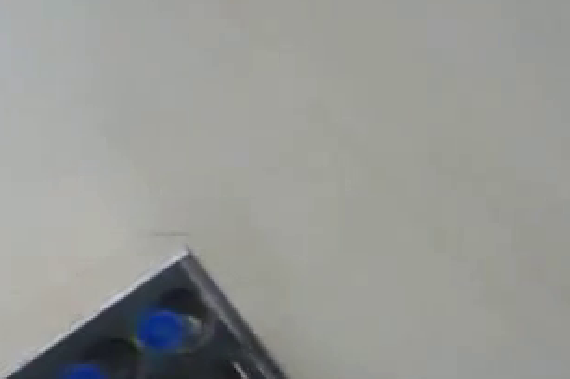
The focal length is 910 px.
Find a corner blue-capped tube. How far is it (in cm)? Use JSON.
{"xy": [162, 333], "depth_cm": 25.2}
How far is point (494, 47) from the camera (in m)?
0.418
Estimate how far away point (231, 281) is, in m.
0.378
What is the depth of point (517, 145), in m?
0.411
